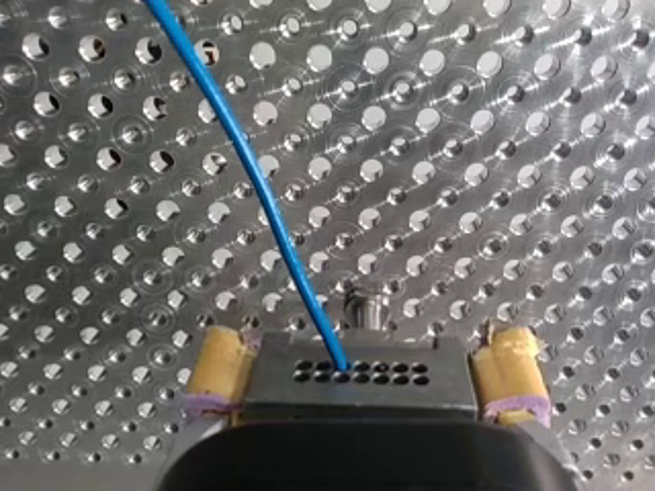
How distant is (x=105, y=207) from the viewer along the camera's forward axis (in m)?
0.250

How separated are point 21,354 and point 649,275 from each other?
0.899ft

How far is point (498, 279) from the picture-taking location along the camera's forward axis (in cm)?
25.3

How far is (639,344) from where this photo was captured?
261mm

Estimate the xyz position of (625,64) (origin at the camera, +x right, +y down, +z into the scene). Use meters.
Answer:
(0.105, -0.064, 0.215)

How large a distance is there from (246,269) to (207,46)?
0.289ft

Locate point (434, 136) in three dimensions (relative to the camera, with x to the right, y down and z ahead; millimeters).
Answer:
(40, -41, 230)

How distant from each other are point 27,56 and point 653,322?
26.6cm

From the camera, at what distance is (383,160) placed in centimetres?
23.5

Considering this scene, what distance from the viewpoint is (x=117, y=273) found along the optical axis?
0.861 ft

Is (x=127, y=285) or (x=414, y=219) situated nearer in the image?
(x=414, y=219)

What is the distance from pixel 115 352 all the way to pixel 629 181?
22.8cm

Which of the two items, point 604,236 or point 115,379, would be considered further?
point 115,379

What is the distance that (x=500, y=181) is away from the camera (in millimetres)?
235

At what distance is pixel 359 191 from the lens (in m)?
0.241

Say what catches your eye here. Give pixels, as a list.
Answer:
- matt black connector [363, 373]
- blue cable [267, 203]

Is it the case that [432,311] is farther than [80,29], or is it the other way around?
[432,311]

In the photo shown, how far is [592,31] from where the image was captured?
0.211 meters
